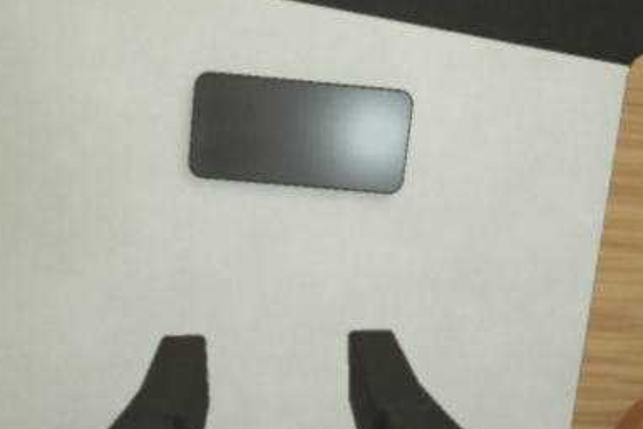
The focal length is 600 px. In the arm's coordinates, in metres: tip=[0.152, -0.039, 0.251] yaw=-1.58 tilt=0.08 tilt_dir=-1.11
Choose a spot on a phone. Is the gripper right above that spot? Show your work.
Phone: pixel (298, 133)
Where the gripper would land: (241, 186)
Error right in the image ≈ 0.038 m
Error up in the image ≈ 0.034 m
Image right, in the arm's axes = (cos(yaw), sin(yaw)) = (cos(-1.58), sin(-1.58)) = (-0.009, -1.000)
Image up, in the arm's axes = (-sin(yaw), cos(yaw)) = (1.000, -0.009)
Move = error right * image right + error up * image up = 0.038 * (-0.009, -1.000) + 0.034 * (1.000, -0.009) = (0.034, -0.038) m
Target = tip + move = (0.152, -0.039) + (0.034, -0.038) = (0.186, -0.077) m
Distance to move = sqrt(0.034^2 + (-0.038)^2) = 0.051 m
Lined up (within 0.02 m)? 0.051 >= 0.02, so no
